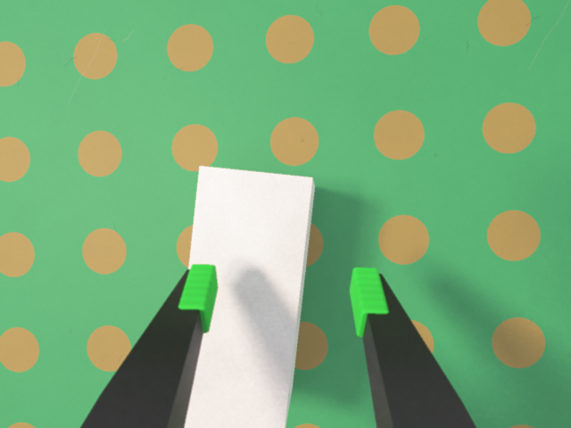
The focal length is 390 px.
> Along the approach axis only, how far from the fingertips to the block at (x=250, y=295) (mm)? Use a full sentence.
The approach-axis offset between the TCP and the block at (x=250, y=295) is 6 millimeters.
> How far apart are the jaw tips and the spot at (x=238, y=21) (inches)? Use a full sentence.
The spot at (x=238, y=21) is located 4.4 inches from the end effector's fingertips.
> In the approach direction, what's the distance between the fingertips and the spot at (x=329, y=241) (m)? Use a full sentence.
Counting only the direction the gripper points, the spot at (x=329, y=241) is ahead of the jaw tips by 0.045 meters.
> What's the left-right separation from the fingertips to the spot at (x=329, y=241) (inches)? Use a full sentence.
The left-right offset of the spot at (x=329, y=241) with respect to the end effector is 0.7 inches right.
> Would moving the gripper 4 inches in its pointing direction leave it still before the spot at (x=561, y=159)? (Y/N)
N
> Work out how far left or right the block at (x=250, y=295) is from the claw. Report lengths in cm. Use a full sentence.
The TCP must translate sideways to align with the block at (x=250, y=295), by 1.1 centimeters left.
